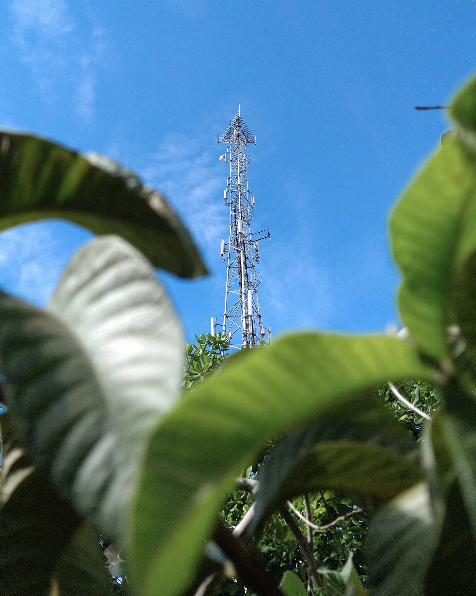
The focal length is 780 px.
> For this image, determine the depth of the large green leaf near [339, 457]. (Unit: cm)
Around 52.6cm.
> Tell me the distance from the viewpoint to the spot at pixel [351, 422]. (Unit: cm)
Around 56.2cm.
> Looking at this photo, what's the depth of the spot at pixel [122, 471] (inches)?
Around 16.5in.
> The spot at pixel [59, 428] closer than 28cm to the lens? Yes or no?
No.
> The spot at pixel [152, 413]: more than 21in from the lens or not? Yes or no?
No.
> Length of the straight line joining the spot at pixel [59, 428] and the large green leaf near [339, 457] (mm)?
Around 191mm.
